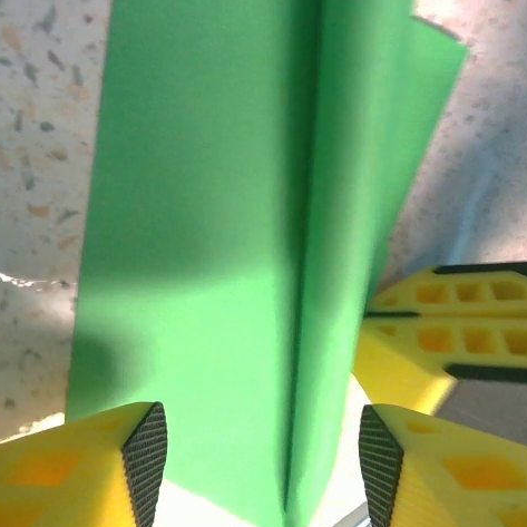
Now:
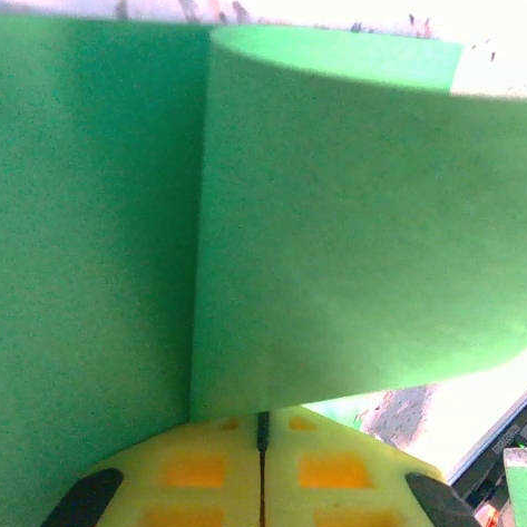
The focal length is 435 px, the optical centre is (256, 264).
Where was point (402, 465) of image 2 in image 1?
on the gripper
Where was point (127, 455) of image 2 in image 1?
on the gripper
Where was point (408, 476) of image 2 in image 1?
on the gripper
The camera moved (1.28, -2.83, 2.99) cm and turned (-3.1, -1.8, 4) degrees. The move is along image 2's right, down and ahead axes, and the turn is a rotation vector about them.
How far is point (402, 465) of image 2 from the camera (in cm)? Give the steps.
In image 1: it moves with the camera, so can't triangulate
Estimated depth: about 6.4 cm
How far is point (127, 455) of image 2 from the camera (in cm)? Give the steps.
In image 1: it moves with the camera, so can't triangulate
Estimated depth: about 6.7 cm
